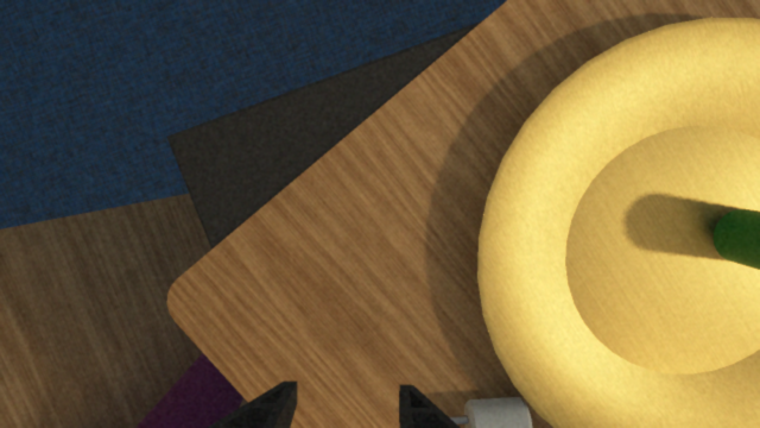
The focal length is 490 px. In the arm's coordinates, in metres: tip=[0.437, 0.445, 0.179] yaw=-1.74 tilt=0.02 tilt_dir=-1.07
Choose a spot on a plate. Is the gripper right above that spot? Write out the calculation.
Plate: at (632, 237)
Spot straight below the gripper: (361, 291)
Offset right in the image ≈ 0.142 m
Offset up in the image ≈ 0.034 m
Image right, in the arm's axes = (cos(yaw), sin(yaw)) = (cos(-1.74), sin(-1.74)) = (-0.168, -0.986)
Image up, in the arm's axes = (-sin(yaw), cos(yaw)) = (0.986, -0.168)
Move = offset right × image right + offset up × image up = 0.142 × (-0.168, -0.986) + 0.034 × (0.986, -0.168) = (0.010, -0.146) m
New position = tip + move = (0.437, 0.445) + (0.010, -0.146) = (0.447, 0.299) m
Distance to move = √(0.010² + (-0.146)²) = 0.146 m
Lined up (within 0.02 m)? 0.146 ≥ 0.02, so no
